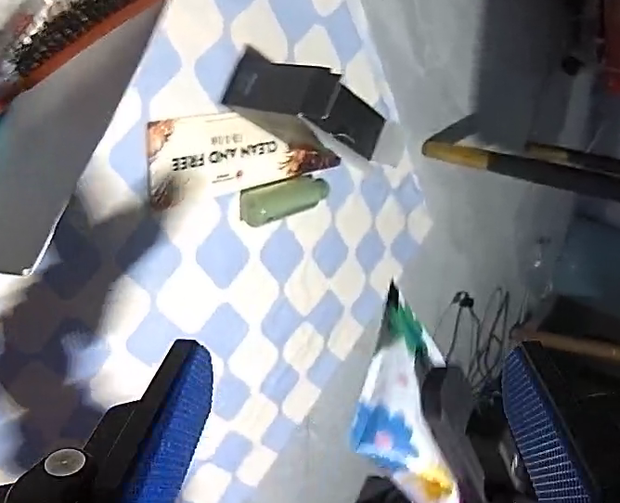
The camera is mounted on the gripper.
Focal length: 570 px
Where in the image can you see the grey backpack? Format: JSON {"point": null}
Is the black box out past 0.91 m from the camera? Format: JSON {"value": false}
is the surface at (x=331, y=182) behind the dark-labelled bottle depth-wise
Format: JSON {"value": null}
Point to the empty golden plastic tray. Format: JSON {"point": null}
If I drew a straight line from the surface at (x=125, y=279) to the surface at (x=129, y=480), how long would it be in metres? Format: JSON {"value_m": 0.406}
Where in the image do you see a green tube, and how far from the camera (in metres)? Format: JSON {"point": [284, 201], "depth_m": 0.551}
